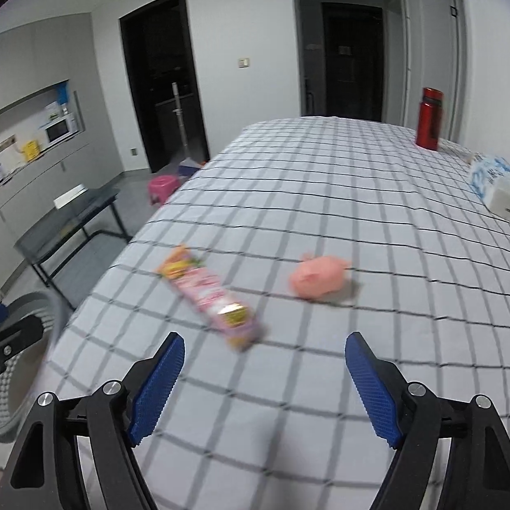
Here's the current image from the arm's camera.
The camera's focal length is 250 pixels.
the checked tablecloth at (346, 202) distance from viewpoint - 32.3 centimetres
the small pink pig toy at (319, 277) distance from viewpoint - 19.5 centimetres
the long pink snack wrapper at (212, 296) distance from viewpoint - 19.8 centimetres
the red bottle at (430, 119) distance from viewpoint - 47.9 centimetres
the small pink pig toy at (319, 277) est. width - 4.6 centimetres
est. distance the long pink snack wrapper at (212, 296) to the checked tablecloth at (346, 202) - 22.9 centimetres
